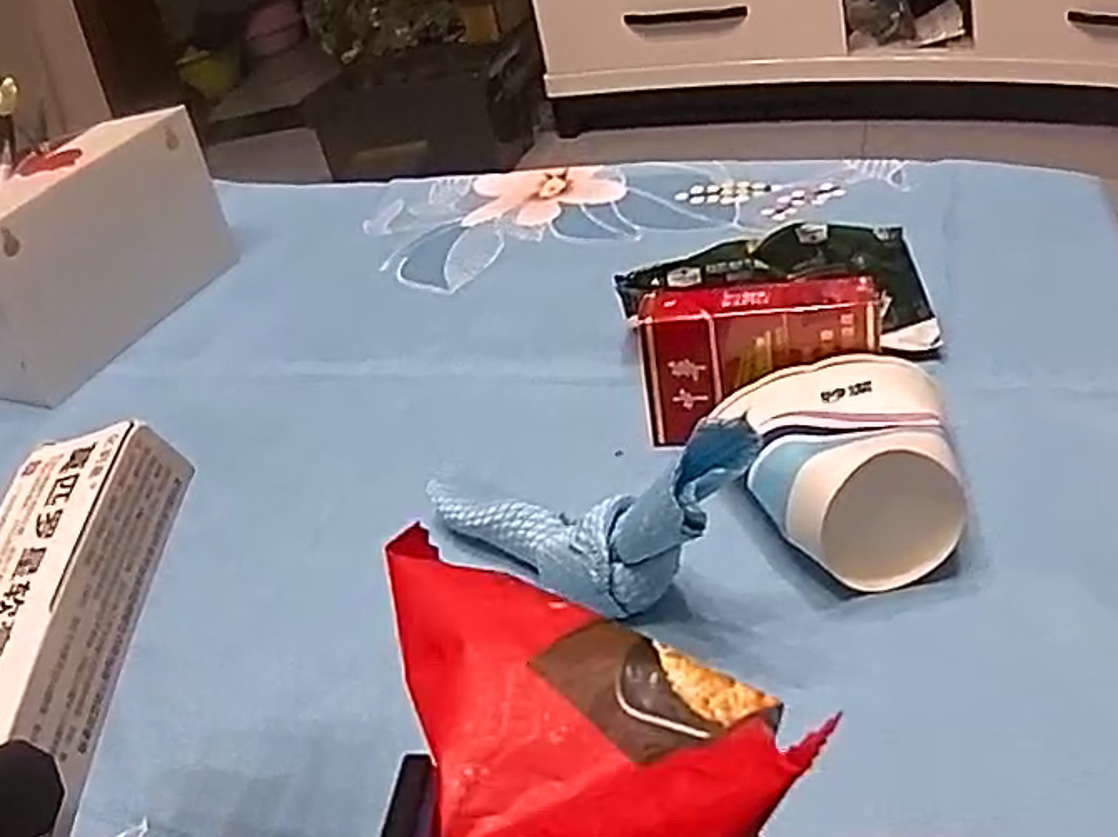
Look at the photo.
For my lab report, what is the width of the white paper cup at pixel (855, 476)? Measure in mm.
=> Close to 63 millimetres.
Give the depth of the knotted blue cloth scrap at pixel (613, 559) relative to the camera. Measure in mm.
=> 324 millimetres from the camera.
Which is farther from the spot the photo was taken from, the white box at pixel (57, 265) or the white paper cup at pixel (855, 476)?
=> Looks like the white box.
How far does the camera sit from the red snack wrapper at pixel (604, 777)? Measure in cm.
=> Somewhere near 10.4 centimetres.
